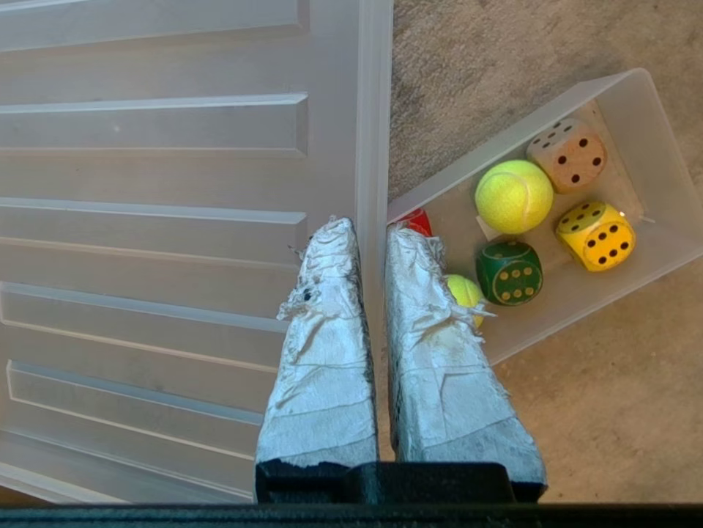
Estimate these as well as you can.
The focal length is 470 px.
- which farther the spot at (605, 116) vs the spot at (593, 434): the spot at (593, 434)
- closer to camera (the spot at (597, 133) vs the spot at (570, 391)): the spot at (597, 133)
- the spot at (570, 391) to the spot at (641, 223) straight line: 20.9 cm
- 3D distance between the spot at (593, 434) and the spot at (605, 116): 37.8 cm
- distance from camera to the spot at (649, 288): 50.2 cm
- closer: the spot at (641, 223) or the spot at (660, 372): the spot at (641, 223)
